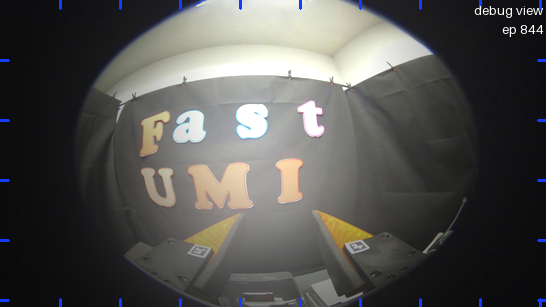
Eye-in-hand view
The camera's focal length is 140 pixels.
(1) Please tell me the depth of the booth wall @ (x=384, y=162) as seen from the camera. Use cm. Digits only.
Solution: 80.3
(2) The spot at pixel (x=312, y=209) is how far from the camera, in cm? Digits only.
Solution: 83.8
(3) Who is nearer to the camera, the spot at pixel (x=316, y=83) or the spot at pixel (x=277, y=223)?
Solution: spot at pixel (x=277, y=223)
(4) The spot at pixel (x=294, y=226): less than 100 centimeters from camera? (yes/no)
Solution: yes
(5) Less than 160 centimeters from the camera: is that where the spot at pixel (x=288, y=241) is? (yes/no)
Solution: yes
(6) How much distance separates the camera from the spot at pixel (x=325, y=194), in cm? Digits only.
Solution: 87.2
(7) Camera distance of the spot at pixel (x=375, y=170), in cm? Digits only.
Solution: 85.6
